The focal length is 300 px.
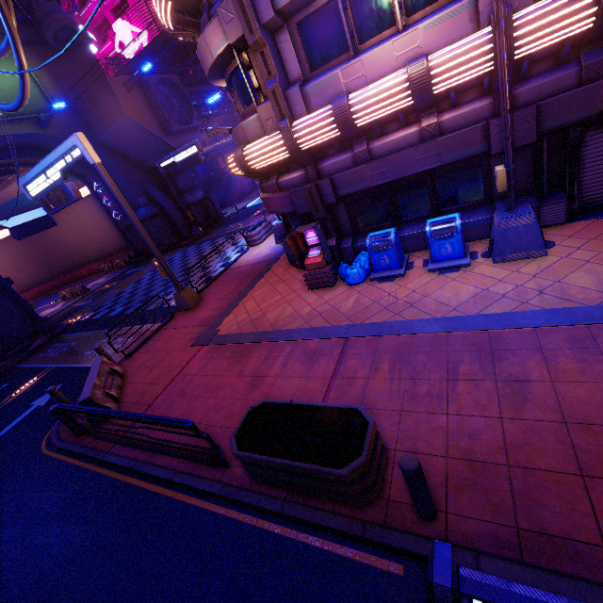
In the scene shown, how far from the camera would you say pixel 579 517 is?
10.4ft

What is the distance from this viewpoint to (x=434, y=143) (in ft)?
25.3

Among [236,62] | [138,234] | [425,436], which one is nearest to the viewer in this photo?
[425,436]

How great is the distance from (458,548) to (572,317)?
14.2ft

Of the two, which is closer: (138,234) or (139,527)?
(139,527)

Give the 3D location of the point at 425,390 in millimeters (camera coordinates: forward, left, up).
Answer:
(5168, -2124, -1526)

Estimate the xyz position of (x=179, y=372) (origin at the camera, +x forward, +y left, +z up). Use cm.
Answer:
(888, 359, -209)

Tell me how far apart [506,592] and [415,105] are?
8596 millimetres

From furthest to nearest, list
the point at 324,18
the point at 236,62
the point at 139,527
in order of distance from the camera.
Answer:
the point at 236,62
the point at 324,18
the point at 139,527

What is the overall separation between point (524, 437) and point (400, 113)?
728cm

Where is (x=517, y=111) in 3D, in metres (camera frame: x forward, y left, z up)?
(6.71, -4.82, 4.23)

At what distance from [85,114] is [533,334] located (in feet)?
110

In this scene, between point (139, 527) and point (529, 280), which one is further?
point (529, 280)

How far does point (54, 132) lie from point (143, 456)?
93.3 ft

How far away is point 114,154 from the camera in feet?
89.5

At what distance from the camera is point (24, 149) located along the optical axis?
2375cm

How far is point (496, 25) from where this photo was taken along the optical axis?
551cm

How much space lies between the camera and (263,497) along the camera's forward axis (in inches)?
184

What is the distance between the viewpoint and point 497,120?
22.7 ft

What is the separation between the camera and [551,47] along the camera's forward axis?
19.9ft

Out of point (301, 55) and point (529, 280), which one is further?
point (301, 55)

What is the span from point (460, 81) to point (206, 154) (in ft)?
178

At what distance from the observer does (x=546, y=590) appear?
2.84 m
